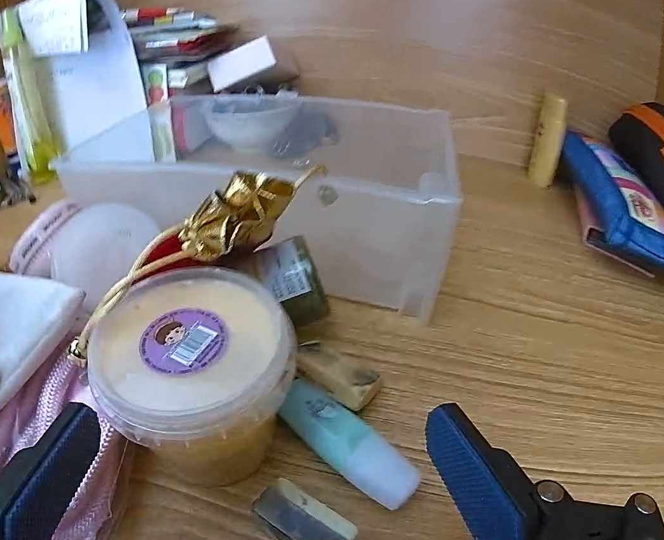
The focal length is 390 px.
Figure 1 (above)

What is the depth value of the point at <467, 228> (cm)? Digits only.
29.9

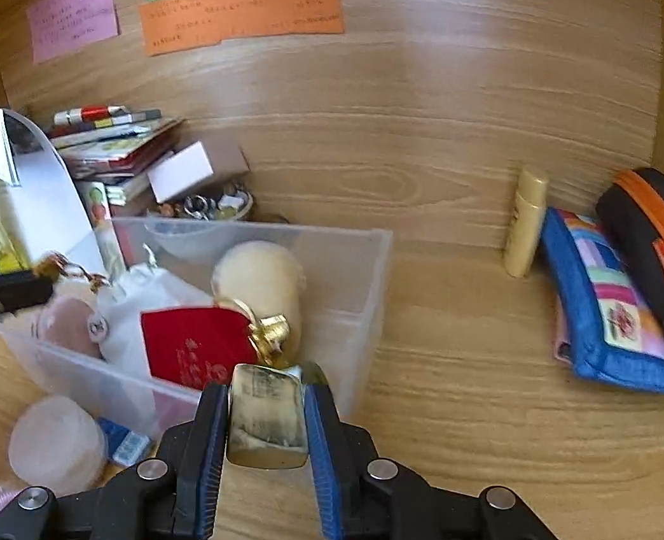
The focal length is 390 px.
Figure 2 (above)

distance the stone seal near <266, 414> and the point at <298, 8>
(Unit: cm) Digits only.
33.8

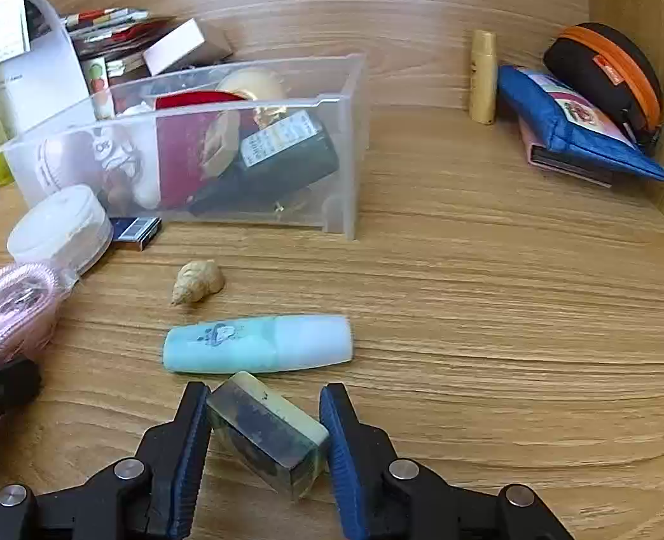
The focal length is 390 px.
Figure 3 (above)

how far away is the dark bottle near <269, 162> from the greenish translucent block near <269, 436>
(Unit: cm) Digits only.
14.1

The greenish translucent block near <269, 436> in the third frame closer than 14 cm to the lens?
yes

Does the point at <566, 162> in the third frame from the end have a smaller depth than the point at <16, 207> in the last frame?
no

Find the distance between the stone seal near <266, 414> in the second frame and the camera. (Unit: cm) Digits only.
11.2

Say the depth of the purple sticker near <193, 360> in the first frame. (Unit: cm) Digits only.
10.6

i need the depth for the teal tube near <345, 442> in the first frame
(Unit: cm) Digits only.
14.1

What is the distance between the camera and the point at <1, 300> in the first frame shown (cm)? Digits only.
12.8

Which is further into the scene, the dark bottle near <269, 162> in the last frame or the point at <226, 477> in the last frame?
dark bottle near <269, 162> in the last frame

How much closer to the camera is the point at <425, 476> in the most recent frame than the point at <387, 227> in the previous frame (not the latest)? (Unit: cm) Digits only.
33.5

